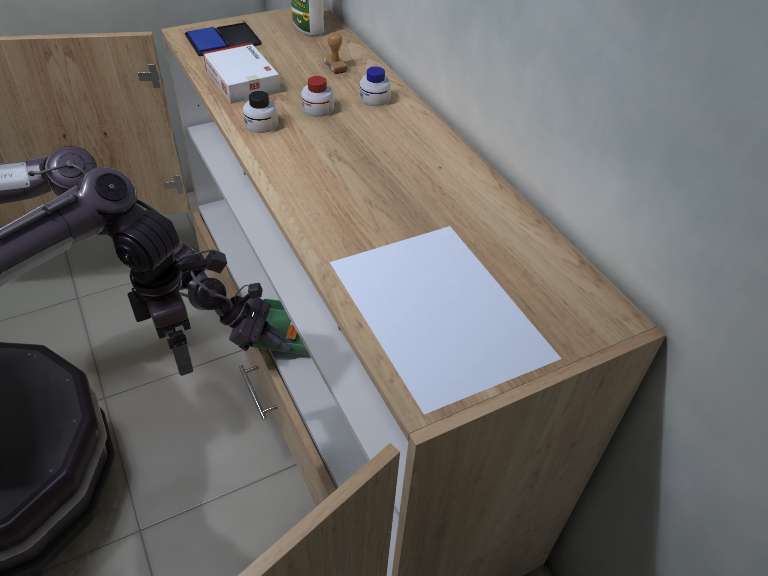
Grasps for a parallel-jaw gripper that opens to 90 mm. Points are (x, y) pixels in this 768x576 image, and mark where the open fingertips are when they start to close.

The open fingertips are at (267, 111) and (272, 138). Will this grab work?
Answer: No

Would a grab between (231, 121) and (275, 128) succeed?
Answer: No

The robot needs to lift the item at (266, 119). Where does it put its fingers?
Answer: [[238, 110], [282, 115]]

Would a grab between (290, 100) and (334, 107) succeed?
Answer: No

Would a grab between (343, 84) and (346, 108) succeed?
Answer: No

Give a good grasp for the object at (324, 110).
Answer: [[294, 97], [339, 96]]

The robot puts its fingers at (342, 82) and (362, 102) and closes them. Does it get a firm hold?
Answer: No

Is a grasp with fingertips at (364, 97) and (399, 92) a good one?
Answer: No

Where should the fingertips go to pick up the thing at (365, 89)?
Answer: [[356, 85], [394, 88]]

